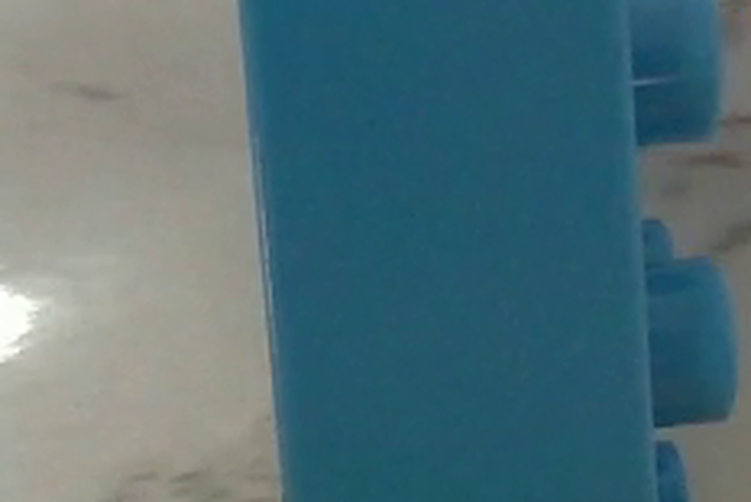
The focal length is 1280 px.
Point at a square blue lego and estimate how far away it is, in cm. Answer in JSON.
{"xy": [461, 79], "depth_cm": 6.5}
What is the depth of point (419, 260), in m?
0.065
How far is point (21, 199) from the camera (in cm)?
11.1
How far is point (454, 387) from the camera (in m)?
0.066
